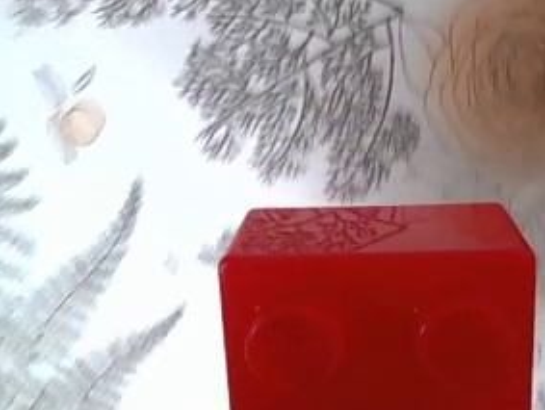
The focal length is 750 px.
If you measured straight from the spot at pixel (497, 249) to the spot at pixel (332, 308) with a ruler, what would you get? ~1.8 cm
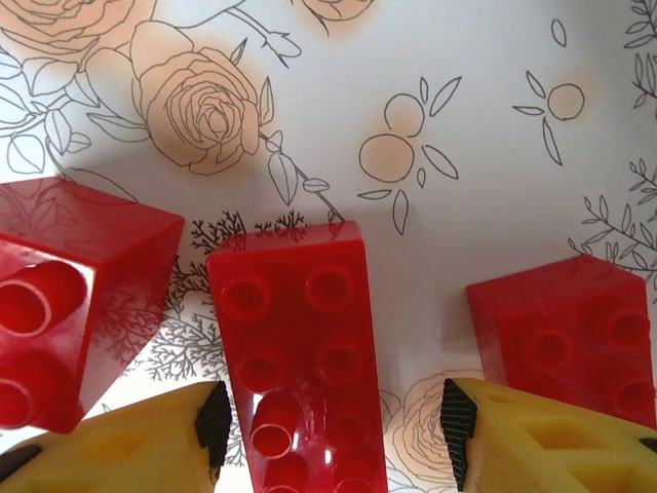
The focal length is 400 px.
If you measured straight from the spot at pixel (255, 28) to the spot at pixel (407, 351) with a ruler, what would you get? ~8.5 cm
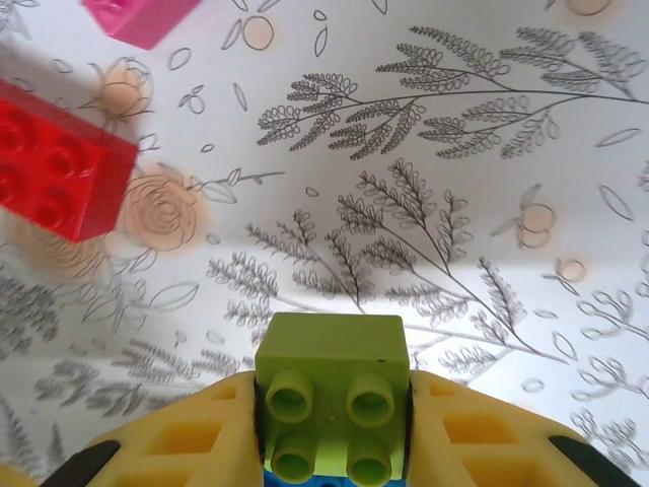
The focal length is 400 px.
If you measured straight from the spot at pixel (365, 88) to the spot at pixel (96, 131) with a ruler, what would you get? ~8.5 cm
